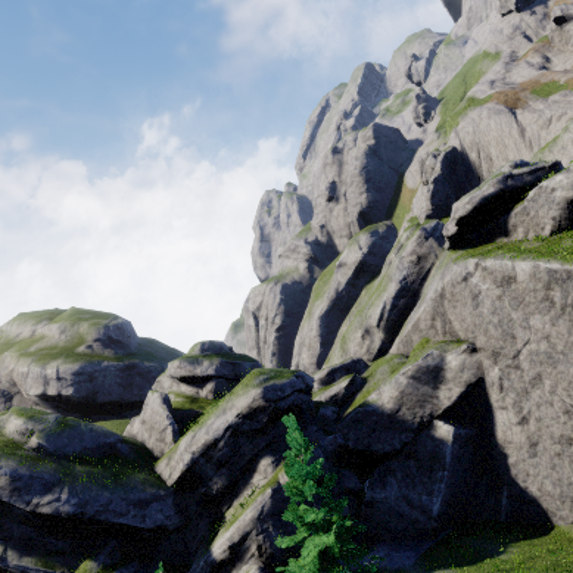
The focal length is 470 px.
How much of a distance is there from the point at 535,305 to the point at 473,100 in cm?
4586

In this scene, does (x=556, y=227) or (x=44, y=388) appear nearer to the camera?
(x=556, y=227)

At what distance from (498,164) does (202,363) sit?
140 feet

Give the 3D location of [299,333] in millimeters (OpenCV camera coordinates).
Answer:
(1836, 6612, 70566)

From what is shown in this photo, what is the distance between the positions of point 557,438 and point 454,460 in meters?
7.01

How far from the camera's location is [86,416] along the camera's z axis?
57.2 metres

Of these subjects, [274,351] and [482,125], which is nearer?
[482,125]

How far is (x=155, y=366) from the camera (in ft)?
201

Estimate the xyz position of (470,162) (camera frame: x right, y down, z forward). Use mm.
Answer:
(23516, -16085, 59977)

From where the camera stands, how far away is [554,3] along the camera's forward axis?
7702cm

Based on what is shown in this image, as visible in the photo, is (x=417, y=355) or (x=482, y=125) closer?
(x=417, y=355)

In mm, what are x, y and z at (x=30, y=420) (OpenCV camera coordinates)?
(-18408, 9436, 34206)

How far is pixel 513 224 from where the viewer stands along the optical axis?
117 feet

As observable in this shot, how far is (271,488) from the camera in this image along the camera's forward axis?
30.4 m

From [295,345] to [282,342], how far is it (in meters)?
3.60

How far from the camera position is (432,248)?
51.5 metres

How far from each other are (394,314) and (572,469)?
20868mm

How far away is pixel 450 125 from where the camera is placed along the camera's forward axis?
6537cm

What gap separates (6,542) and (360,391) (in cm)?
2684

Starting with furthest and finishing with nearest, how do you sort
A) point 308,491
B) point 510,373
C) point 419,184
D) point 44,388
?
point 419,184 > point 44,388 > point 510,373 > point 308,491

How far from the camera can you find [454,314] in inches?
1444

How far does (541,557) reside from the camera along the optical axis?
29.2m

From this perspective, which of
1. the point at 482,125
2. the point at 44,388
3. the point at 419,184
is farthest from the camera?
the point at 419,184
